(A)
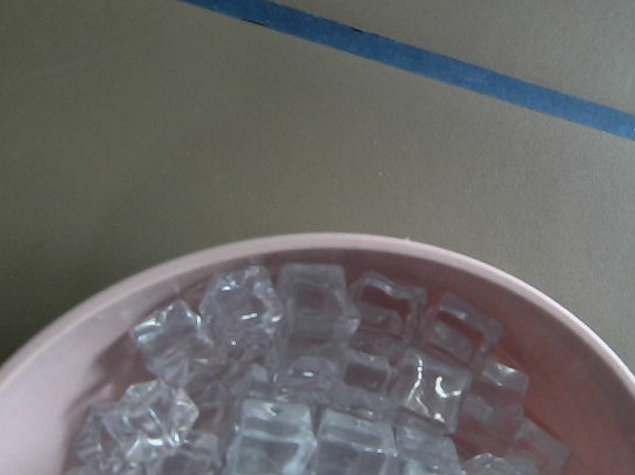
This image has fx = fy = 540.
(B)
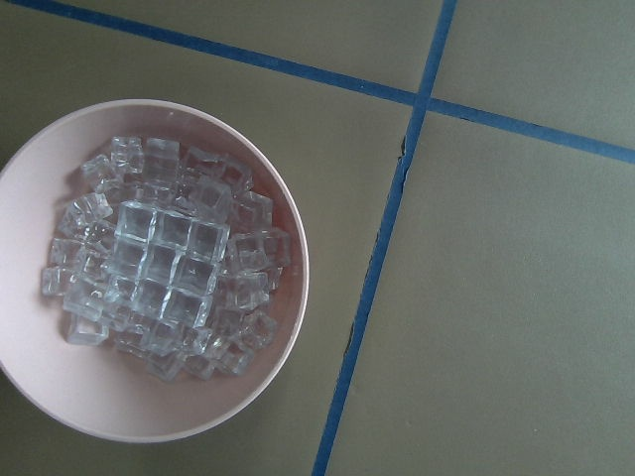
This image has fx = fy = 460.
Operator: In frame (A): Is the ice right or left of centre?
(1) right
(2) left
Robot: (1) right
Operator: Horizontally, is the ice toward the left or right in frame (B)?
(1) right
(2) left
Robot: (2) left
